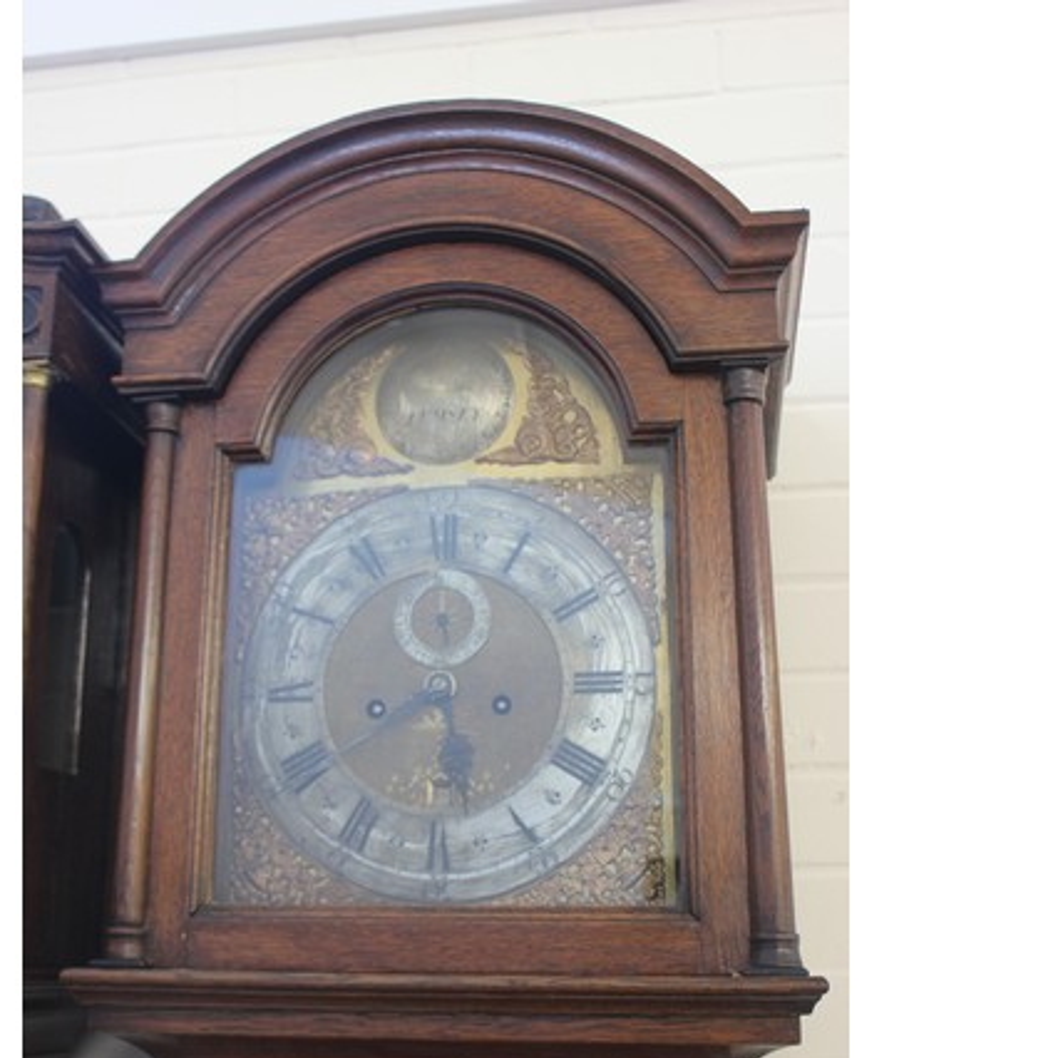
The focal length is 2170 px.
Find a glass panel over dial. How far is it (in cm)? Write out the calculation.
Position in the image: (448, 637)
Opposite edges: (438, 905), (463, 309)
Size in pixels = √((463 − 438)² + (905 − 309)²) = 597 px
True size ≈ 39.9 cm
Distance = focal length × true size / size in pixels = 2170 × 39.9 / 597 = 145.0 cm
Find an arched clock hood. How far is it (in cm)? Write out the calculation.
Position in the image: (460, 197)
Opposite edges: (103, 271), (803, 227)
Size in pixels = √((803 − 103)² + (271 − 227)²) = 701 px
True size ≈ 48.1 cm
Distance = focal length × true size / size in pixels = 2170 × 48.1 / 701 = 148.9 cm
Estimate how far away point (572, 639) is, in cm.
143.1
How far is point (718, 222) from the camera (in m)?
1.444
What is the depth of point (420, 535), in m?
1.470
